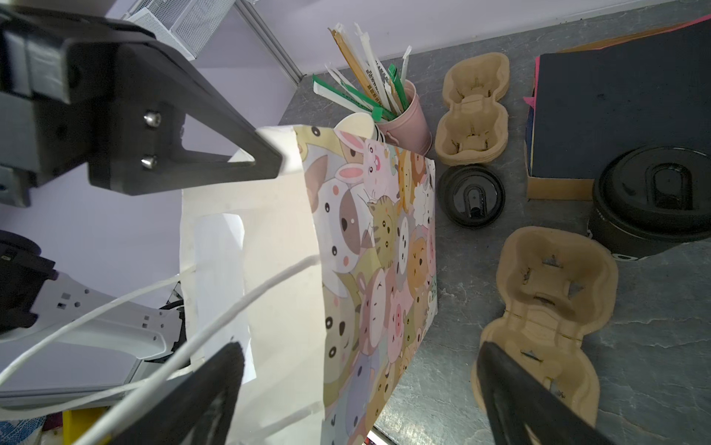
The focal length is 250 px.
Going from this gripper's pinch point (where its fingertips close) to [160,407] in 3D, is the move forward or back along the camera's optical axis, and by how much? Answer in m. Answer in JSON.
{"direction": "back", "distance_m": 0.032}

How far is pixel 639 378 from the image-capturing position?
255 millimetres

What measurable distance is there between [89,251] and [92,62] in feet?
2.363

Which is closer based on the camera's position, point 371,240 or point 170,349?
point 371,240

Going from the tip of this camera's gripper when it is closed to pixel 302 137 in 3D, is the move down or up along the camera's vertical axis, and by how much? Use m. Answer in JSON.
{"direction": "up", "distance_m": 0.085}

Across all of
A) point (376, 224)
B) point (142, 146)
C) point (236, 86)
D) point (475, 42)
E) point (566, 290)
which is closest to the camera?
point (142, 146)

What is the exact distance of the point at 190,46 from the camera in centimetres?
50.8

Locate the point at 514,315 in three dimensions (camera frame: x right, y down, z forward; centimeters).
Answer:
(18.4, 10.8, 29.2)

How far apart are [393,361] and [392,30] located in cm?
69.1

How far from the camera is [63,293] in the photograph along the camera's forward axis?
328 millimetres

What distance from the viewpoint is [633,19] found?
0.400m

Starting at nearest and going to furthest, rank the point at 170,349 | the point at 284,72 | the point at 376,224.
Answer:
the point at 376,224 → the point at 170,349 → the point at 284,72

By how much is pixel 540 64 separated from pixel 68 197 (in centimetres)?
92.3

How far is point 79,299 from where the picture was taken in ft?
1.105

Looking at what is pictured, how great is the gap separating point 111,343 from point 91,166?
36.1 centimetres

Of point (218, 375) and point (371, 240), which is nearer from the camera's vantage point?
point (218, 375)

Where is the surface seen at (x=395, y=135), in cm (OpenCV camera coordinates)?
(6.6, -12.9, 42.8)

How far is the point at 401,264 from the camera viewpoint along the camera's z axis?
203 mm

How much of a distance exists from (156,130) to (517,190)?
0.430 m

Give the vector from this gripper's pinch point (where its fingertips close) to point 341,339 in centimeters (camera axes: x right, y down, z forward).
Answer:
(-0.8, 0.8, 3.2)

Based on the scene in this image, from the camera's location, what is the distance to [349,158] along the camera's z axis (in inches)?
5.65

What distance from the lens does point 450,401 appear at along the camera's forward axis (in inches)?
12.56

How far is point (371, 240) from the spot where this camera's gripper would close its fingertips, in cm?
7.2

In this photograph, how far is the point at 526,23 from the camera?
0.505 m

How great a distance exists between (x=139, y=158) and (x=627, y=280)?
453 mm

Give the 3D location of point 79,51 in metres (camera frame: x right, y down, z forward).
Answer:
(-0.090, -0.049, 0.080)

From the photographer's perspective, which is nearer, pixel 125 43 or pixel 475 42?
pixel 125 43
